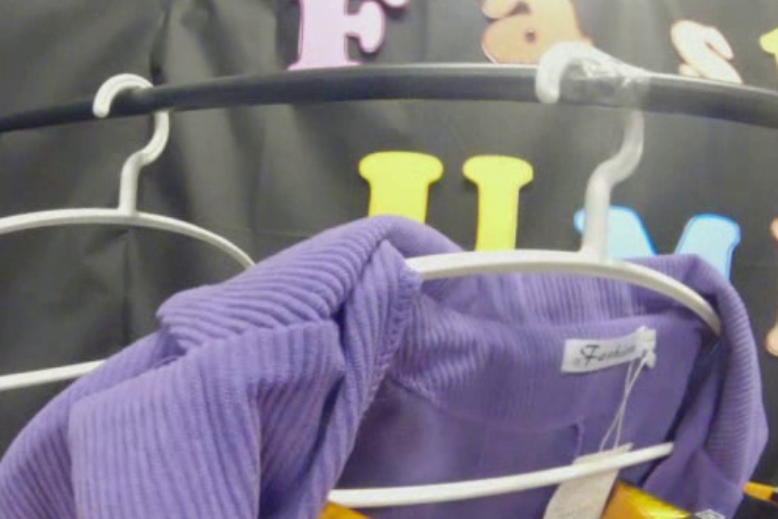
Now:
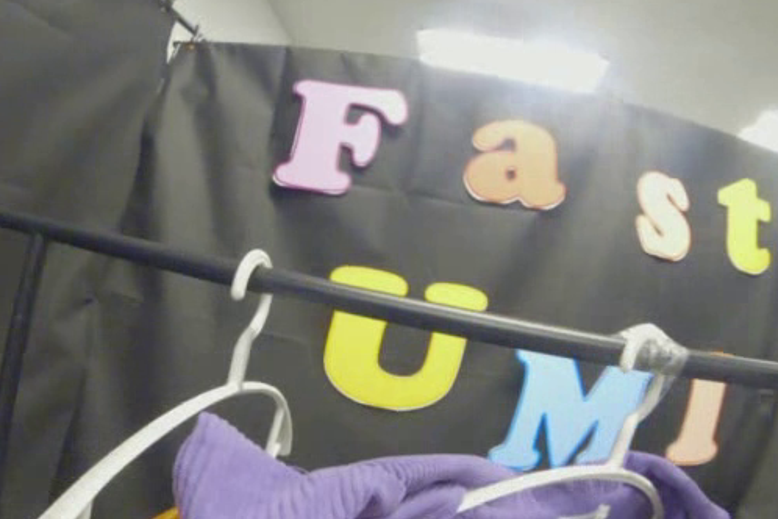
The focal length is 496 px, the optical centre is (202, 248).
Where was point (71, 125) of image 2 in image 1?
[74, 69]
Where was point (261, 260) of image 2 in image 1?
[135, 83]
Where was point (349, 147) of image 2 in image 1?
[355, 36]
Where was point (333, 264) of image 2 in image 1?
[360, 153]
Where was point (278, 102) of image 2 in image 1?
[278, 9]
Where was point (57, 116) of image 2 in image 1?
[57, 62]
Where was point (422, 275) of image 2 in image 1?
[456, 151]
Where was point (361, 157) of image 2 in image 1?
[369, 43]
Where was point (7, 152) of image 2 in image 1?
[14, 102]
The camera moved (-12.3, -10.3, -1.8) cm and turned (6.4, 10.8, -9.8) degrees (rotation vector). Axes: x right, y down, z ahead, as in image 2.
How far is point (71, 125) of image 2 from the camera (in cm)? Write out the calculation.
Match in image 1: (74, 69)
Lens distortion: too large to triangulate
Depth ≈ 105.7 cm
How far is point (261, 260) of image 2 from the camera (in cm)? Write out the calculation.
Match in image 1: (135, 83)
Lens distortion: too large to triangulate
Depth ≈ 31.0 cm
